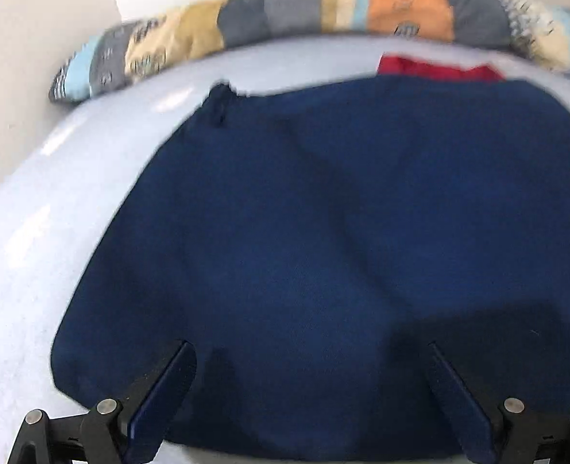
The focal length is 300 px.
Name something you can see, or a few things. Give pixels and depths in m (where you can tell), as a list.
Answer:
- long patchwork bolster [361,13]: 0.463 m
- pale blue bed sheet [23,250]
- large navy blue garment [361,235]: 0.147 m

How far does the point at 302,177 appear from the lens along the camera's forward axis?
18.0 cm

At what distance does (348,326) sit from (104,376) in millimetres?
127

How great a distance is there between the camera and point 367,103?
22.5cm

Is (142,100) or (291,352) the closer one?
(291,352)

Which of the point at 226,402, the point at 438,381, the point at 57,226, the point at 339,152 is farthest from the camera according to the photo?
the point at 57,226

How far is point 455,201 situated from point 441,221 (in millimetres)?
18

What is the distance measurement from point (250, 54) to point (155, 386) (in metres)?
0.612

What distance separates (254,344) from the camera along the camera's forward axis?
123mm

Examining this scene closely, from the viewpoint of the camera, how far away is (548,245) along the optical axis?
11.1cm

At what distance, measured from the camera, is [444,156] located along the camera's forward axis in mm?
166

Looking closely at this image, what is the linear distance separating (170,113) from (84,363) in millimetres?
367

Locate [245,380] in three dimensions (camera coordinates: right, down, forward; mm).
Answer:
(-18, 62, 114)

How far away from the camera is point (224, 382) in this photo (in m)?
0.115

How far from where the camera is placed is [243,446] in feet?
0.321

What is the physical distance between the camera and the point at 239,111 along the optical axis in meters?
0.263

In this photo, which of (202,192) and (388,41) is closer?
(202,192)

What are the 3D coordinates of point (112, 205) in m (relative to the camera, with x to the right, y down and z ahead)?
(-0.178, -0.031, 0.268)
